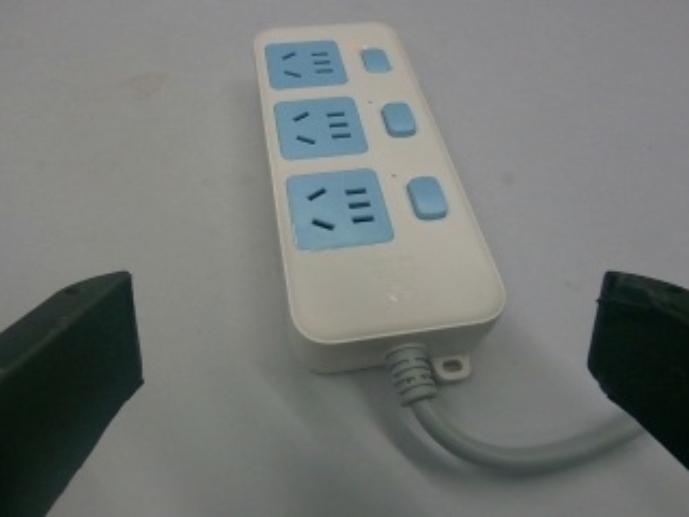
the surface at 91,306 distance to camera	0.073 m
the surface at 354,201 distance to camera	0.169 m
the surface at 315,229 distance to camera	0.161 m
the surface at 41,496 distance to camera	0.063 m
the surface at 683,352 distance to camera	0.074 m
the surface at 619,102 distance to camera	0.254 m
